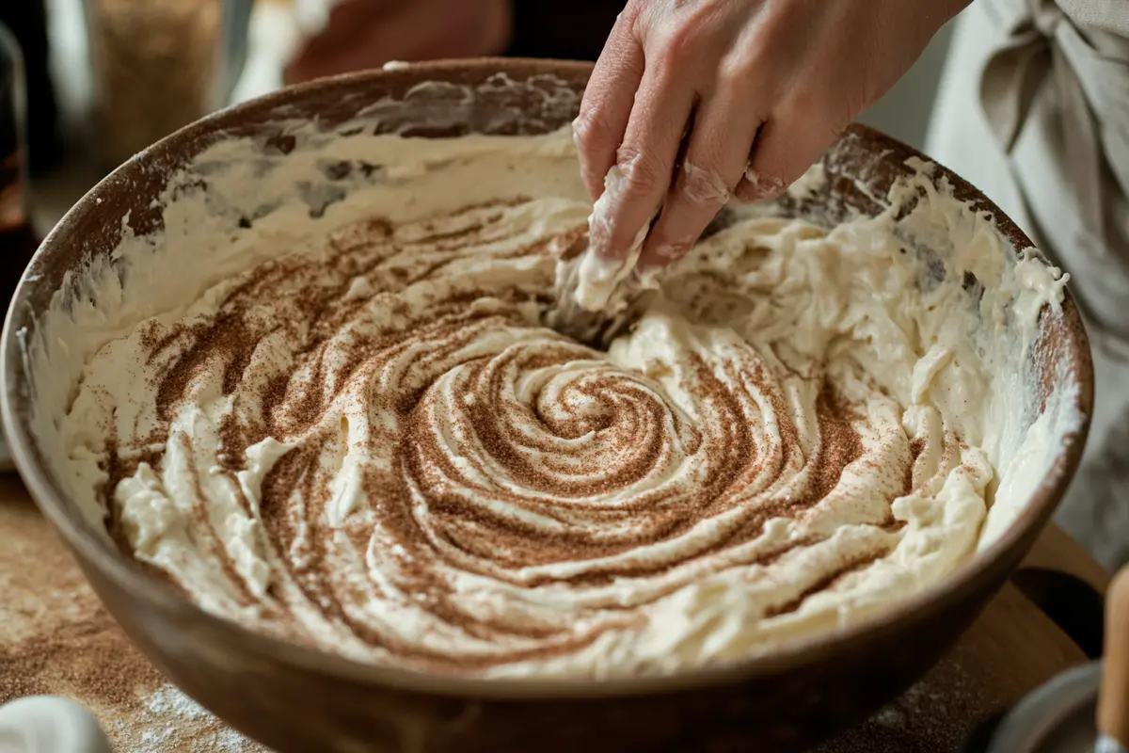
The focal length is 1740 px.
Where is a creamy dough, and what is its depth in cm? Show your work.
Position in the image: (521, 437)
Edge pixels: (39, 381), (1067, 429)
Size in pixels = √((1067 - 39)² + (429 - 381)²) = 1029 px
Actual size ≈ 36.0 cm
Distance from the camera = focal length × actual size / size in pixels = 1740 × 36.0 / 1029 = 60.9 cm
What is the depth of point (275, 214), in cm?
68.6
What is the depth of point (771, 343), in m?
0.674
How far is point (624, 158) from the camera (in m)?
0.605
